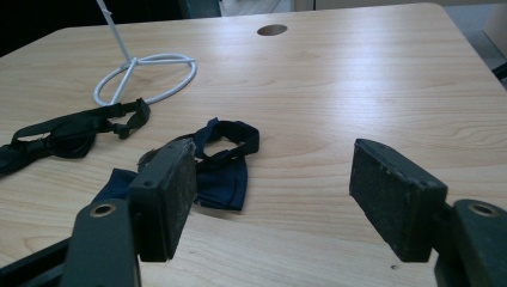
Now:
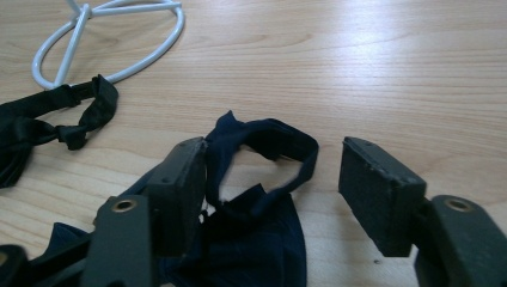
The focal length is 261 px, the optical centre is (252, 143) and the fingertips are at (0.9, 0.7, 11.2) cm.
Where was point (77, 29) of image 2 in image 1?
[128, 71]
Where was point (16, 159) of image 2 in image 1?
[87, 142]
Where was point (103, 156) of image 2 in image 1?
[139, 142]
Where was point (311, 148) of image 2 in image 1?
[253, 133]
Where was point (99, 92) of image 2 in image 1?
[140, 107]
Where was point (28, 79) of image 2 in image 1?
[89, 102]
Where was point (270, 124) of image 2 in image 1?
[237, 124]
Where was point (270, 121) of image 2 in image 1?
[237, 122]
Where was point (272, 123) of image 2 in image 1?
[238, 123]
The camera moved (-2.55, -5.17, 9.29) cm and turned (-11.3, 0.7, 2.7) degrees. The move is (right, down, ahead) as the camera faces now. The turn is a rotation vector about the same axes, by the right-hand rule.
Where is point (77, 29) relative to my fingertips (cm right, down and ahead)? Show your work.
In image 1: (128, 71)
Lens distortion: small
Without the rotation = (128, 71) rotated by (11.3, -0.7, -2.7) degrees = (109, 18)
Parallax in x = 109 − 77 = 32 px
Pixels from centre = 109 − 252 = -143 px
Depth = (focal length × move right − pixels from centre × move ahead) / parallax = (261 × (-2.55) − (-143) × 9.29) / 32 = (-665.55 − (-1328.47)) / 32 = 662.92 / 32 = 20.7 cm
Right of the camera ≈ -14.1 cm
Down from the camera ≈ -9.2 cm
Offset = (right, down, depth) − fingertips = (-14.1, -9.2, 20.7) − (0.9, 0.7, 11.2) = (-15.0, -9.9, 9.5) cm
If I closed now, would that point be between the fingertips? no
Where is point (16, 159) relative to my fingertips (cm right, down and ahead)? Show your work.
In image 1: (87, 142)
Lens distortion: small
Without the rotation = (87, 142) rotated by (11.3, -0.7, -2.7) degrees = (78, 98)
Parallax in x = 78 − 16 = 62 px
Pixels from centre = 78 − 252 = -174 px
Depth = (focal length × move right − pixels from centre × move ahead) / parallax = (261 × (-2.55) − (-174) × 9.29) / 62 = (-665.55 − (-1616.46)) / 62 = 950.91 / 62 = 15.3 cm
Right of the camera ≈ -14.0 cm
Down from the camera ≈ 1.0 cm
Offset = (right, down, depth) − fingertips = (-14.0, 1.0, 15.3) − (0.9, 0.7, 11.2) = (-14.9, 0.3, 4.1) cm
If I closed now, would that point be between the fingertips? no
